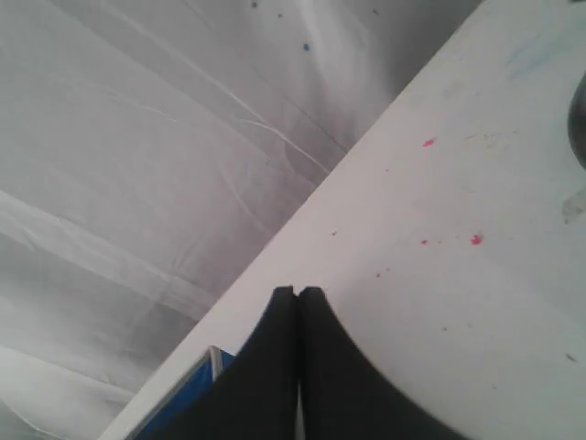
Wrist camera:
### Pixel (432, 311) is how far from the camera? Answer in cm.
37.8 cm

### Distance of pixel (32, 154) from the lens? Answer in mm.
620 mm

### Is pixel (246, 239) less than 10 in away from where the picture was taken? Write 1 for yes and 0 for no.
0

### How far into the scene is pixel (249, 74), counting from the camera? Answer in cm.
65.8 cm

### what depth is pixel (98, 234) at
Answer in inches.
26.9 in

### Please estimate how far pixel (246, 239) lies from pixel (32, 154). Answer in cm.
33.2 cm

